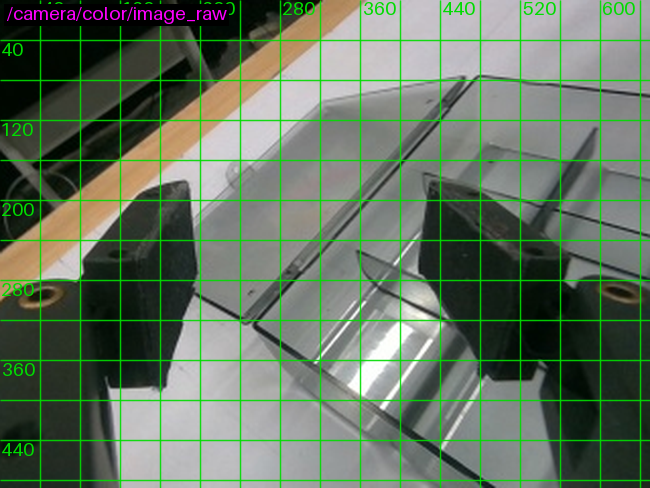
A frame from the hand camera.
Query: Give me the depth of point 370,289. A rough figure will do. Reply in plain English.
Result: From where the picture was taken, point 370,289 is about 22 centimetres away.
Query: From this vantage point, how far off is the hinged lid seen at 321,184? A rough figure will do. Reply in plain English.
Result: The distance from the camera to the hinged lid seen at 321,184 is 28 centimetres.
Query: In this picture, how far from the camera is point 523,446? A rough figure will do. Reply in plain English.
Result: The estimated depth of point 523,446 from the camera is 16 centimetres.
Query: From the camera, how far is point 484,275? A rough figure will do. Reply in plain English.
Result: From the look of it, point 484,275 is 9 centimetres from the camera.
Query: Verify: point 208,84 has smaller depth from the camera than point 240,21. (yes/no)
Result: yes
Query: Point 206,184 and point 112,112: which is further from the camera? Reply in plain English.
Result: Of point 206,184 and point 112,112, the one farther from the camera is point 112,112.
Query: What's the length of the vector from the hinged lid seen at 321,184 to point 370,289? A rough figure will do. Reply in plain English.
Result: From the hinged lid seen at 321,184 to point 370,289 it is 9 centimetres.
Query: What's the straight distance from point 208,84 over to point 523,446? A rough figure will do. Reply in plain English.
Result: Straight-line distance, point 208,84 to point 523,446: 177 centimetres.
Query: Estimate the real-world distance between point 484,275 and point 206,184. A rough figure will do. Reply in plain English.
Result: The distance of point 484,275 from point 206,184 is about 26 centimetres.
